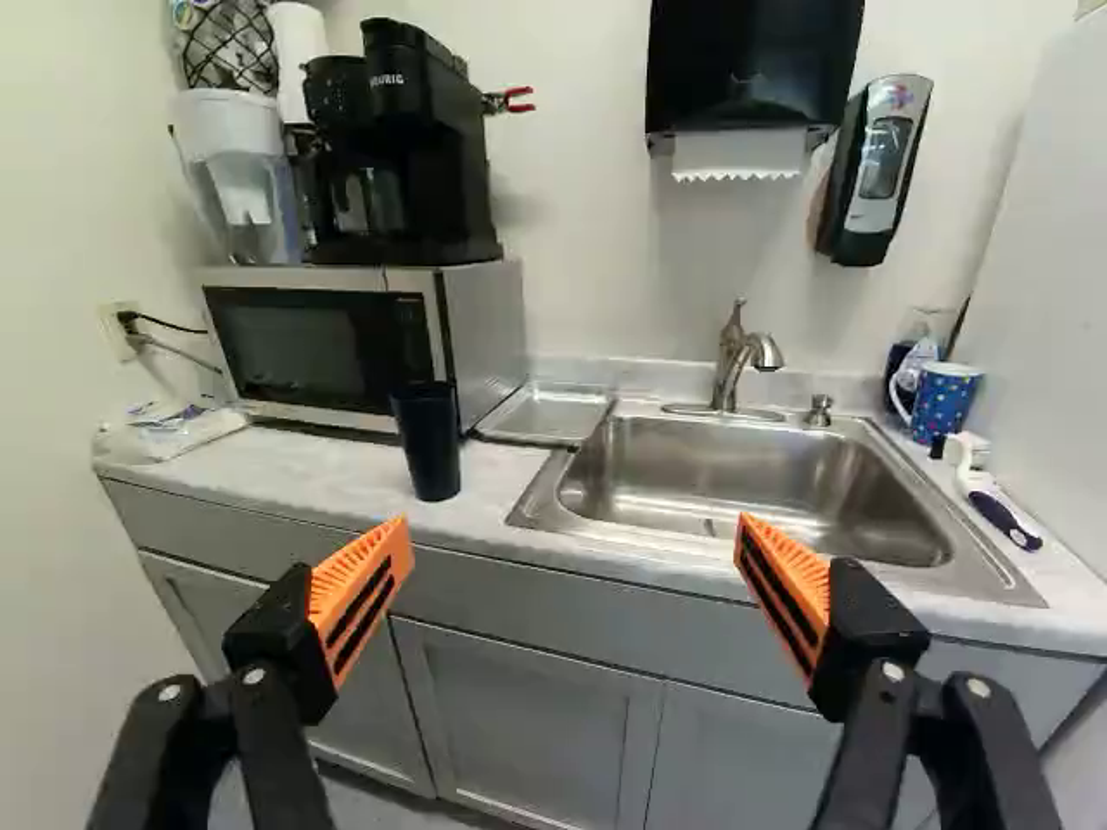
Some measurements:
From where this photo was taken, how far away is the blue patterned mug at (941,402)? I need it in centimetres. Return JSON. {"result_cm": 73.2}
Please tell me whether the microwave at (327,344) or the paper towel dispenser at (753,70) is farther from the camera. Return JSON. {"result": "microwave"}
Measure the dark cup at (428,445) for me, longest side. I need it in centimetres. Return JSON. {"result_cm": 17.6}
I'm curious how wide the dark cup at (428,445) is. I need it in centimetres. Return JSON. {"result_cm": 7.9}
What's the range from the camera to the faucet at (729,377)? I need it in centimetres. Return JSON. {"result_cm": 86.2}
Find the real distance, not the image one, between the sink at (742,495) and the brush at (998,509). I need it in centimetres. Return JSON. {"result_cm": 41.9}
